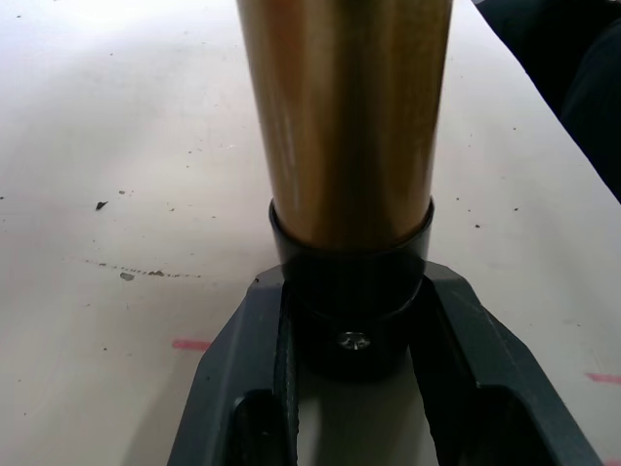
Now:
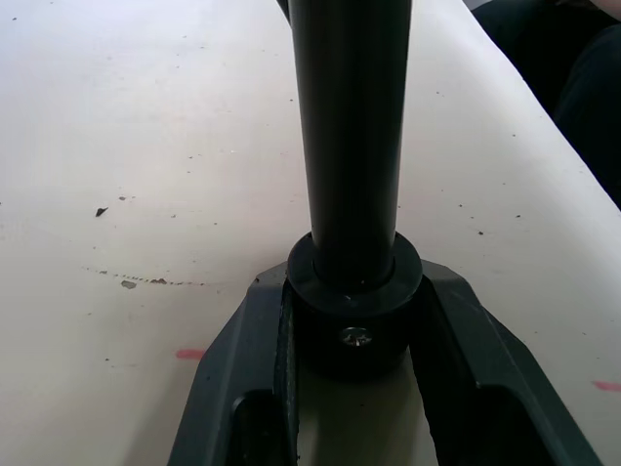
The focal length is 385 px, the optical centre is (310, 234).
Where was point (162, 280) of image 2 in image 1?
[159, 272]
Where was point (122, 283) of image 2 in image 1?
[120, 275]
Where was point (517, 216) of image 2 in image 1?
[515, 209]
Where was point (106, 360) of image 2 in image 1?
[104, 350]
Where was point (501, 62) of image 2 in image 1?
[503, 56]
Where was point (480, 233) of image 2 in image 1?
[477, 226]
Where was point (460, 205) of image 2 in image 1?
[458, 199]
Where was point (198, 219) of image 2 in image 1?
[196, 212]
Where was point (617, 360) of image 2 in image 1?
[613, 352]
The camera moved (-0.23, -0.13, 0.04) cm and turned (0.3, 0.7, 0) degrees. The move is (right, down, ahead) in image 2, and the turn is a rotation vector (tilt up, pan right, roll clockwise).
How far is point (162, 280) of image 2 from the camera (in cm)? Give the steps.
Match in image 1: (159, 272)
Lens distortion: small
With the camera's turn undone = (159, 272) rotated by (-0.3, -0.7, 0) degrees = (153, 274)
Disparity in x = 153 − 162 = -9 px, too small to triangulate
Depth ≈ 10.7 cm
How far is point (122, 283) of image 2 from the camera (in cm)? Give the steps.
Match in image 1: (120, 275)
Lens distortion: small
With the camera's turn undone = (120, 275) rotated by (-0.3, -0.7, 0) degrees = (114, 277)
Disparity in x = 114 − 122 = -8 px, too small to triangulate
Depth ≈ 10.6 cm
